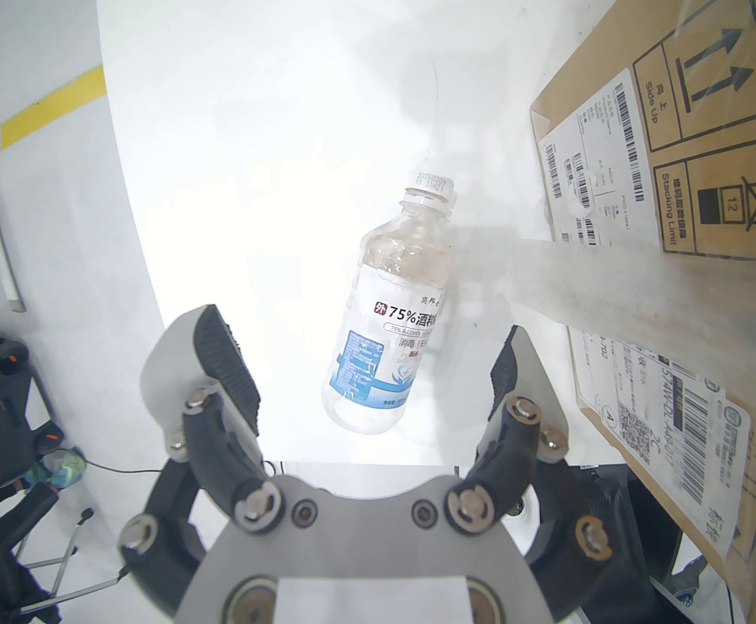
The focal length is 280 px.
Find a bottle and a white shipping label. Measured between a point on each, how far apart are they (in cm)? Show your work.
Bottle: at (394, 302), depth ≈ 17.0 cm
White shipping label: at (594, 159), depth ≈ 13.0 cm
Offset in the image plane ≈ 11.6 cm
Depth offset = 17.0 − 13.0 = 4.0 cm
Distance = √(offset in the image plane² + depth offset²) = √(11.6² + 4.0²) = 12.3 cm
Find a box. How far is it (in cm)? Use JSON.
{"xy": [644, 126], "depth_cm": 9.4}
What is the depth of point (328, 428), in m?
0.281
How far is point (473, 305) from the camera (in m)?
0.225
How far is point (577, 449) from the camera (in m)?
0.242
